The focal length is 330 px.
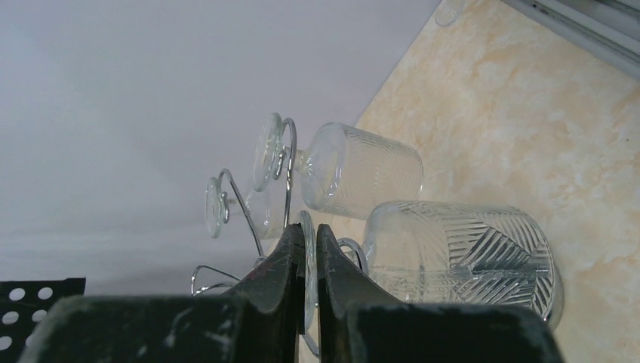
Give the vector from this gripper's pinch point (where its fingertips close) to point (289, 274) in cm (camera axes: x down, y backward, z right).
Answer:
(0.4, 6.0, -0.4)

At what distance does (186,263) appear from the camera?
0.91 metres

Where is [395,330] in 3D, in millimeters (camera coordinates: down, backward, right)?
(14, -32, 7)

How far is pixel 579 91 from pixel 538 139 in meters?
0.06

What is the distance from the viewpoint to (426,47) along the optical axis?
56.3 centimetres

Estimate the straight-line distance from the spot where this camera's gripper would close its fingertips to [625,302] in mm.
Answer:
349

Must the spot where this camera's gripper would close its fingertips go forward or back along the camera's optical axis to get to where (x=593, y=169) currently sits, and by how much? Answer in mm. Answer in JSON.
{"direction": "forward", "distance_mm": 194}

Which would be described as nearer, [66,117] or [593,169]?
[593,169]

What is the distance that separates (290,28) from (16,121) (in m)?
0.45

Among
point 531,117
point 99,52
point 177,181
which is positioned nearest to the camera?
point 531,117

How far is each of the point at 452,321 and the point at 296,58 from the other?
0.57 metres

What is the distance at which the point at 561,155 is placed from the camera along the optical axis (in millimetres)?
370

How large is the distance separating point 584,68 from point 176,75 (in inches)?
21.70

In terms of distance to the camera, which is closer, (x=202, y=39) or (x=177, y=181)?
(x=202, y=39)

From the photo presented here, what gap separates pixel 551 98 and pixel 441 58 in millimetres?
195

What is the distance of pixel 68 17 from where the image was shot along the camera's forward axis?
0.42 metres

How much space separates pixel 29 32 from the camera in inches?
16.63

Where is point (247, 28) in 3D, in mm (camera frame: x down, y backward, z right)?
(-237, -496, -111)

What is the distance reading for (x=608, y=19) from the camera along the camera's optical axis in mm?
377

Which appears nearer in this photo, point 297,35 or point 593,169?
point 593,169

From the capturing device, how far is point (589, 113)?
1.157ft

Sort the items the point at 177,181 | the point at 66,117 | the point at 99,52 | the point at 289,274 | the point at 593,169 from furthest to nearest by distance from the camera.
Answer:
the point at 177,181, the point at 66,117, the point at 99,52, the point at 593,169, the point at 289,274

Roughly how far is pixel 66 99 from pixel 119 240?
379mm

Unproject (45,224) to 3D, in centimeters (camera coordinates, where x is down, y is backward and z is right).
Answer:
(8.3, -66.1, -56.3)

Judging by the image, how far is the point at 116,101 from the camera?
1.711 feet

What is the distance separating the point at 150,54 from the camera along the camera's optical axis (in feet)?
1.58

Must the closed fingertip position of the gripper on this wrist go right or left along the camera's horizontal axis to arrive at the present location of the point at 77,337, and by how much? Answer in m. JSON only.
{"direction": "left", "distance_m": 0.019}
